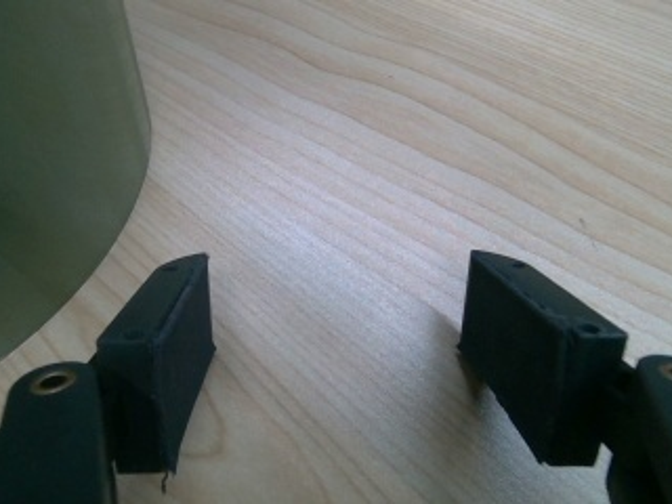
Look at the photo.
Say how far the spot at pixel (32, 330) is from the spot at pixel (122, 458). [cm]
5.6 centimeters
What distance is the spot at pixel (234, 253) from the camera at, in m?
0.117 meters
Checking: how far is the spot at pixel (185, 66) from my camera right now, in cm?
15.4 centimeters
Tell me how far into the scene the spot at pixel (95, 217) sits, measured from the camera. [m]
0.105 meters
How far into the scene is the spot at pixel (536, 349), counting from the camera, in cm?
7.1 centimeters
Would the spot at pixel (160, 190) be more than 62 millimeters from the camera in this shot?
yes
